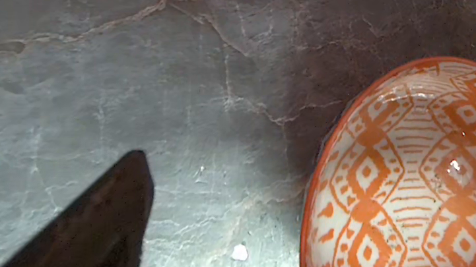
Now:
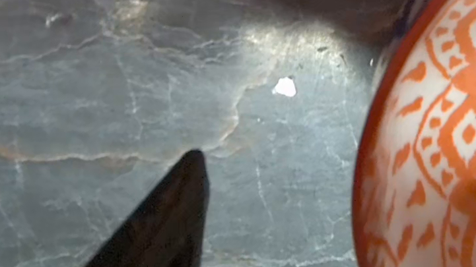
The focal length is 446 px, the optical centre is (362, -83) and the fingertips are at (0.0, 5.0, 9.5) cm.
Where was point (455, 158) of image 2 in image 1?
out of view
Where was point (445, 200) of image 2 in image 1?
out of view
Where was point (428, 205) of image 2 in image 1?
out of view
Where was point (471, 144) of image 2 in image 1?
[370, 260]
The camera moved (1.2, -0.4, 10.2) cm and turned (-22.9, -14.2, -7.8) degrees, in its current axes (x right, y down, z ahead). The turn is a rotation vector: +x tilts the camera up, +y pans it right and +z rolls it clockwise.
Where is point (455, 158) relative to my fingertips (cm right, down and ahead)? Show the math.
Match in image 1: out of view, so can't triangulate
Estimated depth ~ 12.8 cm
Right of the camera ~ 2.7 cm
Down from the camera ~ 6.5 cm
From the fingertips = (right, down, depth) - fingertips = (2.7, 6.5, 12.8) - (0.0, 5.0, 9.5) = (2.7, 1.5, 3.3) cm
Between the fingers? no
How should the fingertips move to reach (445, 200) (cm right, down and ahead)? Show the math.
Match in image 1: out of view, so can't triangulate
Estimated depth ~ 12.1 cm
Right of the camera ~ 2.3 cm
Down from the camera ~ 7.2 cm
From the fingertips = (right, down, depth) - fingertips = (2.3, 7.2, 12.1) - (0.0, 5.0, 9.5) = (2.3, 2.2, 2.6) cm
Between the fingers? no
